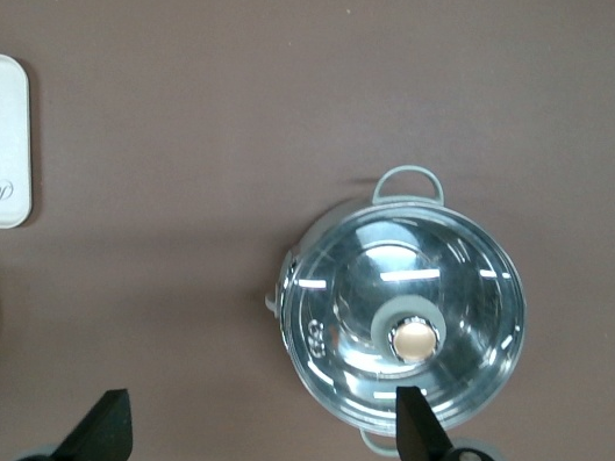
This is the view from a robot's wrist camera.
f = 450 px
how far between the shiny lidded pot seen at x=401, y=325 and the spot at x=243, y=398 Estimated: 29.6 centimetres.
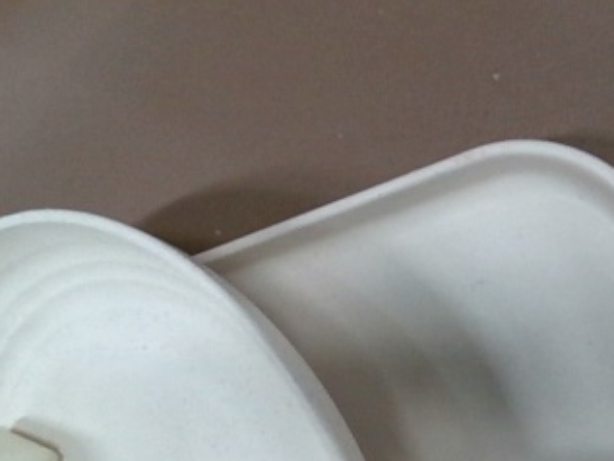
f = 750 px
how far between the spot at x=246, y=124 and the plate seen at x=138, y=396 Estimated: 7.8 centimetres.
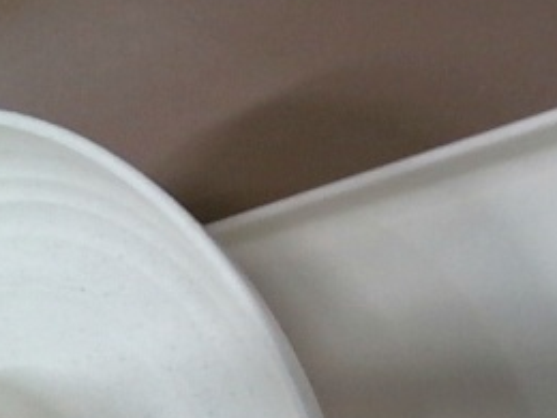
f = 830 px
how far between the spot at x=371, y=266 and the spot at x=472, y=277 Estimated: 2.7 centimetres.
